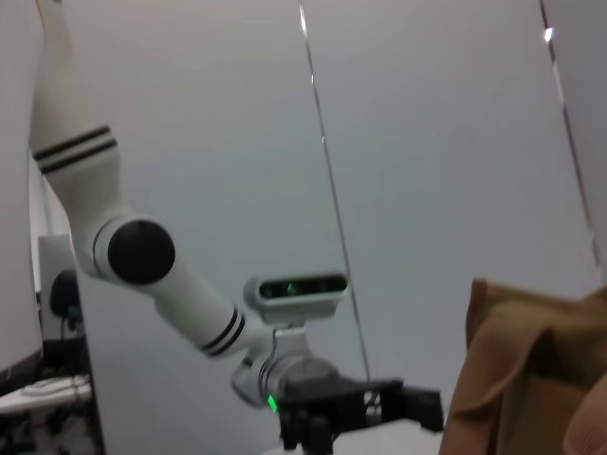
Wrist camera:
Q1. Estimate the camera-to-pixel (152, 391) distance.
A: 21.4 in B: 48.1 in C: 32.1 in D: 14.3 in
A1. C

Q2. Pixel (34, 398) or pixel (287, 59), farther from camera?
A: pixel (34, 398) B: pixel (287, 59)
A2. A

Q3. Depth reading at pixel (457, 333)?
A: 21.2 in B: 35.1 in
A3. B

